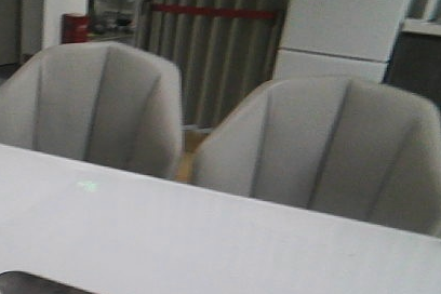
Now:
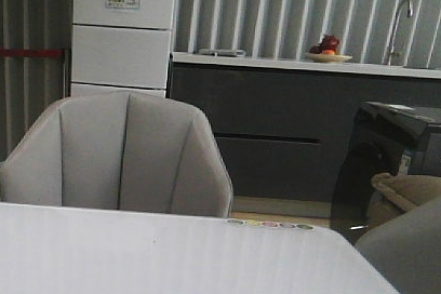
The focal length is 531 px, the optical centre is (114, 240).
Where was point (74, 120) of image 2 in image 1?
[282, 104]
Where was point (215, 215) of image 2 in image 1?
[426, 230]
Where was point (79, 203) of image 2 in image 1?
[270, 193]
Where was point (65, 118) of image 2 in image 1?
[273, 102]
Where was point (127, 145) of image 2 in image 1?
[336, 136]
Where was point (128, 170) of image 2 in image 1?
[332, 163]
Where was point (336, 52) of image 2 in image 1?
out of view
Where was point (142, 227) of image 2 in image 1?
[340, 236]
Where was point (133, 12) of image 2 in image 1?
out of view
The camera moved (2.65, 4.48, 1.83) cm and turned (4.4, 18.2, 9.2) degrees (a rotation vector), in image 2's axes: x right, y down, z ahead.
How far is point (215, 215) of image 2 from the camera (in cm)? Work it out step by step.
Same point in image 1: (426, 230)
Lens distortion: small
Corrected for the turn = (426, 230) rotated by (-4.4, -18.2, -9.2) degrees = (228, 238)
Disparity in y = 238 − 215 = 23 px
Pixels from centre = 238 − 240 = -2 px
Depth = (focal length × move down − pixels from centre × move ahead) ÷ disparity = (531 × 4.48 − (-2) × 1.83) ÷ 23 = (2378.88 − (-3.66)) ÷ 23 = 2382.54 ÷ 23 = 103.6 cm
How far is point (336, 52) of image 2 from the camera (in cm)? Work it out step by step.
Same point in image 1: out of view, so can't triangulate
Depth ≈ 311.9 cm
